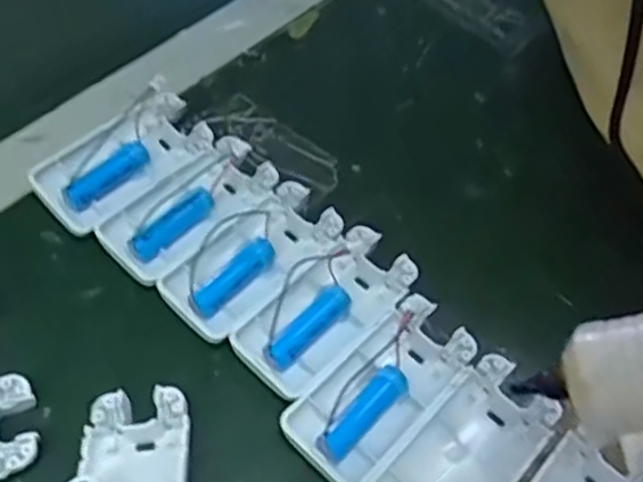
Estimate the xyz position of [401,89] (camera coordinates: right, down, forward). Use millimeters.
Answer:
(50, -95, 441)

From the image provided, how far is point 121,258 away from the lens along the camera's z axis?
1.138 feet

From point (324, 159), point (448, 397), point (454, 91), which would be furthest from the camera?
point (454, 91)

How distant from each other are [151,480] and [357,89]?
0.263 m

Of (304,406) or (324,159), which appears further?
(324,159)

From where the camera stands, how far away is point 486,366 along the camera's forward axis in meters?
0.331

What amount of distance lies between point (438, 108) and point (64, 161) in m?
0.223

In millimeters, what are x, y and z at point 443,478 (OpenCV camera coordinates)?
(53, 104, 308)

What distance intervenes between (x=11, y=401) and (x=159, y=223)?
4.21 inches

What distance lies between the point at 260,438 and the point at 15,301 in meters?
0.140

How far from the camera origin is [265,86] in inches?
16.96

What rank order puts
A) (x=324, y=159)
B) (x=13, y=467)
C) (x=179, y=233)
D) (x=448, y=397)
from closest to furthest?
(x=13, y=467)
(x=448, y=397)
(x=179, y=233)
(x=324, y=159)

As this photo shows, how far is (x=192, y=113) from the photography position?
41.3 cm

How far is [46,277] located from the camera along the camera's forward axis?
0.349 meters

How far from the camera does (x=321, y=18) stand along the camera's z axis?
1.526 feet

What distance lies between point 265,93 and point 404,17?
0.381 feet

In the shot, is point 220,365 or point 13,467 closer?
point 13,467

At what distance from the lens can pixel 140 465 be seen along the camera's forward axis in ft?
0.969

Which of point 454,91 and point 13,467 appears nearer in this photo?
point 13,467

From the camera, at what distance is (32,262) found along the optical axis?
351mm

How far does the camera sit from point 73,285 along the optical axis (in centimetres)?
34.8

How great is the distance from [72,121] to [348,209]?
0.167 metres

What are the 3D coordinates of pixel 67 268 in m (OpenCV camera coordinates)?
(-0.128, 0.014, 0.351)
